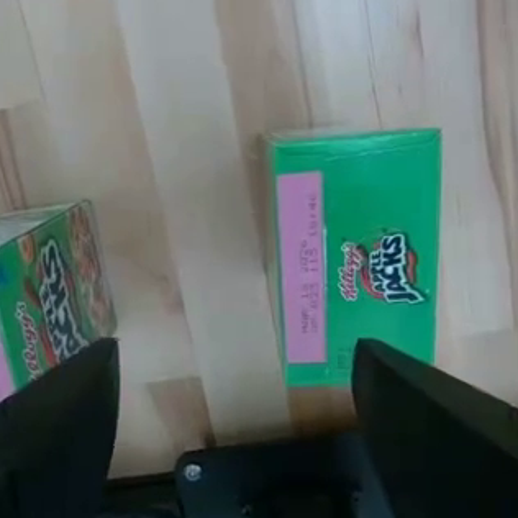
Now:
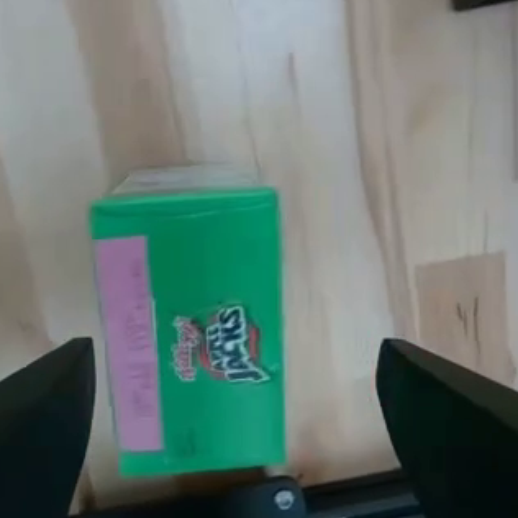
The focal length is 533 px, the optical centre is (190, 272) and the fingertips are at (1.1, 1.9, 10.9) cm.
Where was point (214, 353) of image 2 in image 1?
[375, 275]
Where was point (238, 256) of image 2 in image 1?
[402, 189]
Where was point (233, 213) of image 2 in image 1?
[399, 151]
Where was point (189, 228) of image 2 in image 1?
[359, 165]
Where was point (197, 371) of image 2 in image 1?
[359, 291]
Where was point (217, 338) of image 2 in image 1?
[379, 262]
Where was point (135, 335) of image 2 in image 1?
[307, 258]
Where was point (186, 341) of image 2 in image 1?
[351, 265]
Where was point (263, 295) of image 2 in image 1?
[422, 225]
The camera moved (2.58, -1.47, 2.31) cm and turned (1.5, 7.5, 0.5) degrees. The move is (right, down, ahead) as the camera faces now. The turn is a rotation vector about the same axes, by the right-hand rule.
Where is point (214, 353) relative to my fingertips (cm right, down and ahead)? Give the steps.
In image 1: (375, 275)
Lens distortion: small
Without the rotation = (375, 275) rotated by (-1.5, -7.5, -0.5) degrees = (300, 287)
Parallax in x = 300 - 214 = 86 px
Pixels from centre = 300 - 190 = 110 px
Depth = (focal length * move right - pixels from centre * move ahead) / parallax = (533 * 2.58 - 110 * 2.31) / 86 = (1375.14 - 254.1) / 86 = 1121.04 / 86 = 13.0 cm
Right of the camera = (x - centre x) * depth / focal length = (214 - 190) * 13.0 / 533 = 0.6 cm
Down from the camera = (y - centre y) * depth / focal length = (353 - 272) * 13.0 / 533 = 2.0 cm
From the fingertips = (right, down, depth) - fingertips = (0.6, 2.0, 13.0) - (1.1, 1.9, 10.9) = (-0.5, 0.1, 2.1) cm
Between the fingers? no
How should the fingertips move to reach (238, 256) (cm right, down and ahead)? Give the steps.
In image 1: (402, 189)
Lens distortion: small
Without the rotation = (402, 189) rotated by (-1.5, -7.5, -0.5) degrees = (324, 205)
Parallax in x = 324 - 238 = 86 px
Pixels from centre = 324 - 190 = 134 px
Depth = (focal length * move right - pixels from centre * move ahead) / parallax = (533 * 2.58 - 134 * 2.31) / 86 = (1375.14 - 309.54) / 86 = 1065.6 / 86 = 12.4 cm
Right of the camera = (x - centre x) * depth / focal length = (238 - 190) * 12.4 / 533 = 1.1 cm
Down from the camera = (y - centre y) * depth / focal length = (256 - 272) * 12.4 / 533 = -0.4 cm
From the fingertips = (right, down, depth) - fingertips = (1.1, -0.4, 12.4) - (1.1, 1.9, 10.9) = (0.0, -2.3, 1.5) cm
Between the fingers? no
